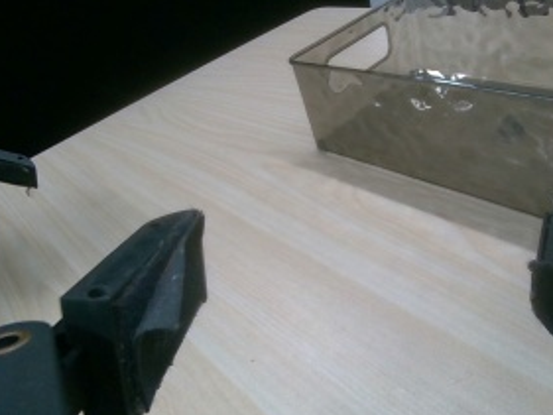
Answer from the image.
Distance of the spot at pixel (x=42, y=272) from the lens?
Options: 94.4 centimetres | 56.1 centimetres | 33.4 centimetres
33.4 centimetres
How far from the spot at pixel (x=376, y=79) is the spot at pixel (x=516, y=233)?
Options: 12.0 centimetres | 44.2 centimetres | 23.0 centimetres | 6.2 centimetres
12.0 centimetres
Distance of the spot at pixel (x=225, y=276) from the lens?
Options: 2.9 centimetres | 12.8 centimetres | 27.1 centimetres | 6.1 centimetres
27.1 centimetres
